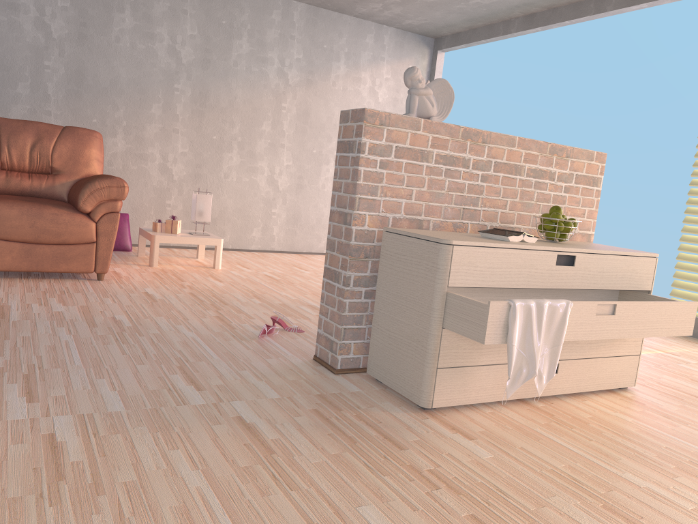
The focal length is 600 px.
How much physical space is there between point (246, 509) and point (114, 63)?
4771mm

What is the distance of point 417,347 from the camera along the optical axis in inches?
84.5

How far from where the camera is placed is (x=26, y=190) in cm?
399

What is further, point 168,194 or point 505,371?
point 168,194

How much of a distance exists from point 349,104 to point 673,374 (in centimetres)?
430

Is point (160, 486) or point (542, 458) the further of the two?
point (542, 458)

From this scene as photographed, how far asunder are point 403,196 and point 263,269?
273 centimetres

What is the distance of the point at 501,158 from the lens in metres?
2.68

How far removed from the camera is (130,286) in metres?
3.70

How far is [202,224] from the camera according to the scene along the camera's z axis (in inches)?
227

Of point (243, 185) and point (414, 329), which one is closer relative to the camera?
point (414, 329)

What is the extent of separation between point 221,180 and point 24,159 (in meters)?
1.99

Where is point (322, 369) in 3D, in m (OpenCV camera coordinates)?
(-0.11, 0.44, 2.48)

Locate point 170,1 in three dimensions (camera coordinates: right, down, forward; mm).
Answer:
(-1570, -2290, 5323)

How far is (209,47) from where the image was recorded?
555 cm

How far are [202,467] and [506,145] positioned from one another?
6.16 feet

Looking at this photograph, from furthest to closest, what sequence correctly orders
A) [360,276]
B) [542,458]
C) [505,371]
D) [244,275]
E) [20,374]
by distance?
[244,275]
[360,276]
[505,371]
[20,374]
[542,458]

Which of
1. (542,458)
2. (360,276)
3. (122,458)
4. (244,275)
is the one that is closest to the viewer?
(122,458)

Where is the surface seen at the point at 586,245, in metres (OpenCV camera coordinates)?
(1.04, -0.07, 2.66)

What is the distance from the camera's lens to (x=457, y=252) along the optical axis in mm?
2059

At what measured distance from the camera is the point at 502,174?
8.86ft

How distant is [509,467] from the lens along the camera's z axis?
176cm

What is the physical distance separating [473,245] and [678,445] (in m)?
0.98
